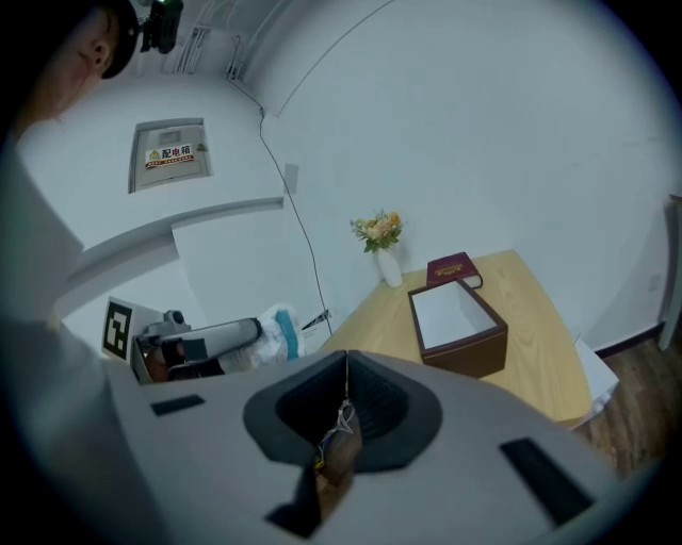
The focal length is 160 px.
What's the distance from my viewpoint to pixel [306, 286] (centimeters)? 104.8
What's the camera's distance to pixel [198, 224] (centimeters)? 65.4
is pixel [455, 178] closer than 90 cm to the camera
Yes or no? yes
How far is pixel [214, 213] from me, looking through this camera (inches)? 28.1
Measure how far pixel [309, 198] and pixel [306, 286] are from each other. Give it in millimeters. 573
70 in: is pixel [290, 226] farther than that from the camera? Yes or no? no
